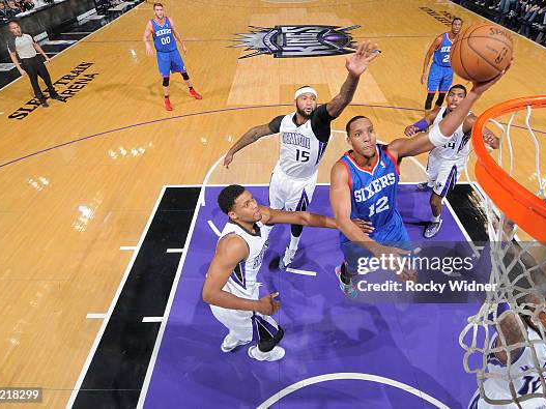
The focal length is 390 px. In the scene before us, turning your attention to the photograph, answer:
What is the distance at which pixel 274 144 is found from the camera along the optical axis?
709cm

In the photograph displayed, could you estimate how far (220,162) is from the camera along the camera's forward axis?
6.59 meters

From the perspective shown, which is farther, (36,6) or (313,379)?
(36,6)

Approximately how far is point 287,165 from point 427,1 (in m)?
17.7

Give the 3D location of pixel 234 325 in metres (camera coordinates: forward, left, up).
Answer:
(3.29, 0.32, -1.02)

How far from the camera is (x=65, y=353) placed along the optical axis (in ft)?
12.5

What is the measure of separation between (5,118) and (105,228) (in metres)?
5.03

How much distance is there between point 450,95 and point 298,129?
1.89 m

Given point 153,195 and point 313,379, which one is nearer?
point 313,379

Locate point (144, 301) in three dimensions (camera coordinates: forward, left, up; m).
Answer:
(4.23, 1.38, -1.05)

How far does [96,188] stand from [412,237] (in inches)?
185

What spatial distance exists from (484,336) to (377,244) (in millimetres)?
1667

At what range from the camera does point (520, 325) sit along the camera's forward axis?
2.08 metres

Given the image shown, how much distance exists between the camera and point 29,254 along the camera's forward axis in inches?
196

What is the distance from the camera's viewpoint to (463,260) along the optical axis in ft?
14.9

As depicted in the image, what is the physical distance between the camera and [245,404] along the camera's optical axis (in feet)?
10.7

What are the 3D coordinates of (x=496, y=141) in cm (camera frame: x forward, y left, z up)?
(345, -203, 57)

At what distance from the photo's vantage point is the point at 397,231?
3.60 meters

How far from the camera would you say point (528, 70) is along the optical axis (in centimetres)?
981

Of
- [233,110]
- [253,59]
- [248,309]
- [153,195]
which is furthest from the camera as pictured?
[253,59]

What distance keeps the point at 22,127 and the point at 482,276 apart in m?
8.59

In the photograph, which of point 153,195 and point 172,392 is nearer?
point 172,392

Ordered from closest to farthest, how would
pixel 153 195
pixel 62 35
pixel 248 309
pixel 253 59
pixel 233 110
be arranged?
pixel 248 309 < pixel 153 195 < pixel 233 110 < pixel 253 59 < pixel 62 35
